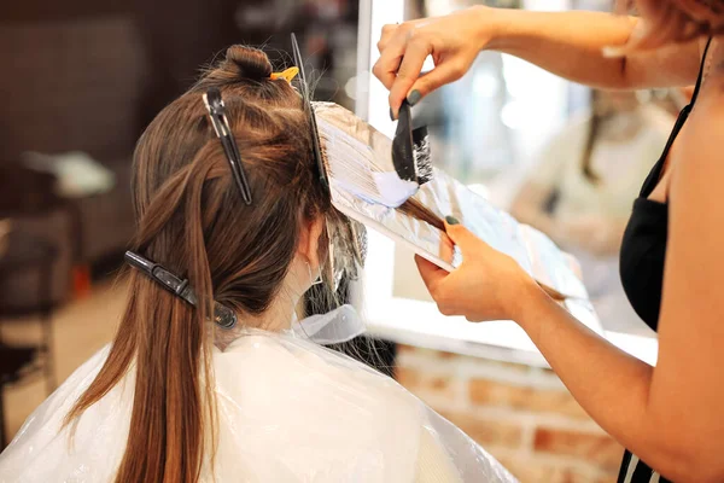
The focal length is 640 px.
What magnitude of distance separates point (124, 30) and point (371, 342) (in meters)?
1.25

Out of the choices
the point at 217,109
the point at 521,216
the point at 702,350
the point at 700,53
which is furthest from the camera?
the point at 521,216

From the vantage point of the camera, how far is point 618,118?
1658 mm

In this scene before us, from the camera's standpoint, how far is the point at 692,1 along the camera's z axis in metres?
0.58

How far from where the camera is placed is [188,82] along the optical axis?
6.63 feet

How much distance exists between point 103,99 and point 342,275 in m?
1.37

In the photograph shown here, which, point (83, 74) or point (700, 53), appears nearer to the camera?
point (700, 53)

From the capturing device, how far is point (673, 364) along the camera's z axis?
578 mm

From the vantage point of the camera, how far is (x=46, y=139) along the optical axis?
215 cm

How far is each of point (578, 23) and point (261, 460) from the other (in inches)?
32.2

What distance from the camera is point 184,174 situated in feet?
2.52

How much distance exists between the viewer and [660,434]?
1.97 feet

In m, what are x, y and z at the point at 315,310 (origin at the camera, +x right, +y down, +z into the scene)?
(-0.09, 0.13, 1.23)

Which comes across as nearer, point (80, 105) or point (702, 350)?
point (702, 350)

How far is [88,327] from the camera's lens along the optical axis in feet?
7.86

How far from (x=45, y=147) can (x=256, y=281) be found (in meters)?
1.63

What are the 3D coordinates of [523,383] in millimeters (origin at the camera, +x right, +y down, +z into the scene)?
(449, 395, 1790)

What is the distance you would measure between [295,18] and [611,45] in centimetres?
106

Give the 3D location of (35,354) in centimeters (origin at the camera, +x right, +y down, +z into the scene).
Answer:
(-90, 31, 178)

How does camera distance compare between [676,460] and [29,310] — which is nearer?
[676,460]

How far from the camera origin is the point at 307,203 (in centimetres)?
87

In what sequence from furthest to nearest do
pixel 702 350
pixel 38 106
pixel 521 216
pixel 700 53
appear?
pixel 38 106 > pixel 521 216 > pixel 700 53 > pixel 702 350

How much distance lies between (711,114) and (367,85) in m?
1.24
